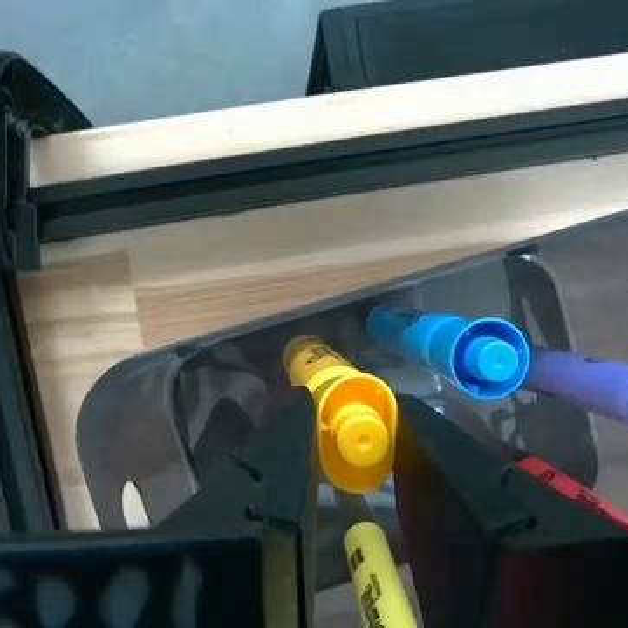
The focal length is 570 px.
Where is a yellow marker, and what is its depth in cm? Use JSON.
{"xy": [381, 593], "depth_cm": 19.5}
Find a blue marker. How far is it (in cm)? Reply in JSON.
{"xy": [473, 349], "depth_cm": 12.4}
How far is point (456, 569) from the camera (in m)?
0.070
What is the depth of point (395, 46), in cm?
57.6
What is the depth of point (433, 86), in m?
0.238
